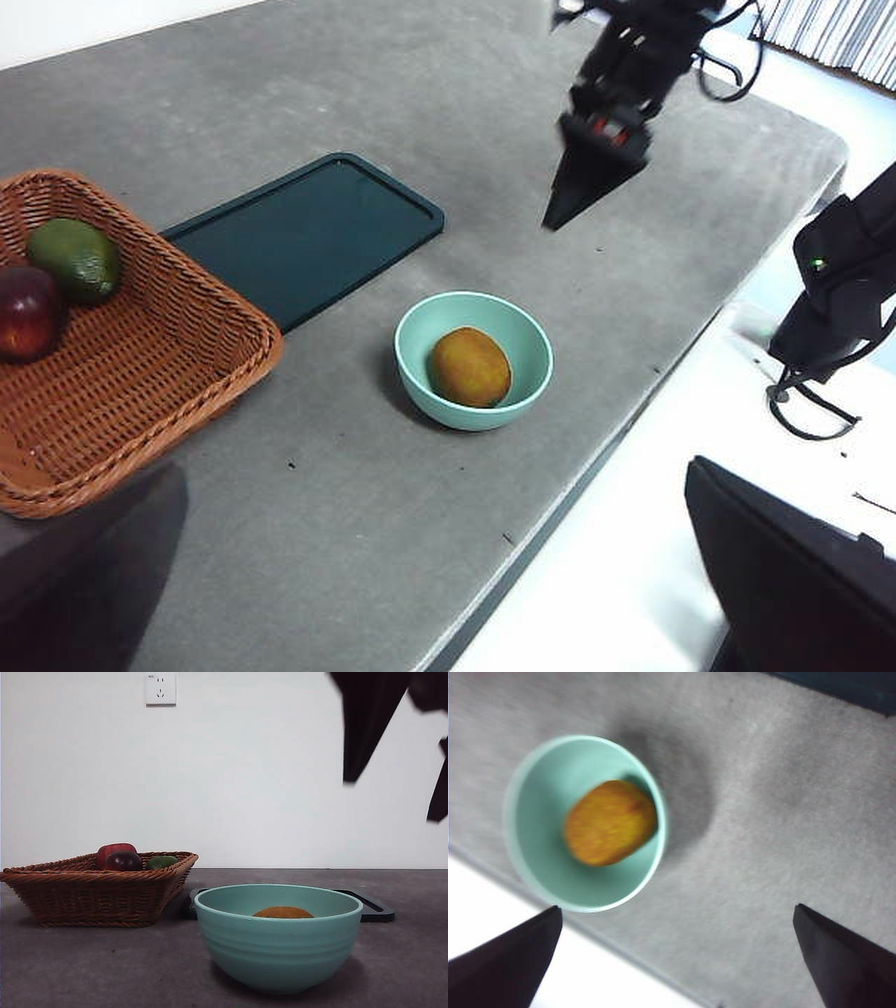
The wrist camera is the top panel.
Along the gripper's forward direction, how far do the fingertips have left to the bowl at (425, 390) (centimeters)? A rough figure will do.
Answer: 33 cm
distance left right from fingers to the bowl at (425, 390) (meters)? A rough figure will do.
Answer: left 0.01 m
